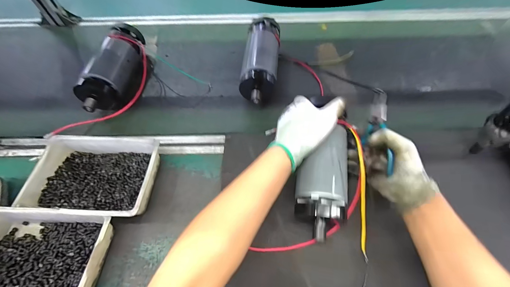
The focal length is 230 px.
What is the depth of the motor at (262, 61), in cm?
54.9
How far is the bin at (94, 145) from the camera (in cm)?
41.2
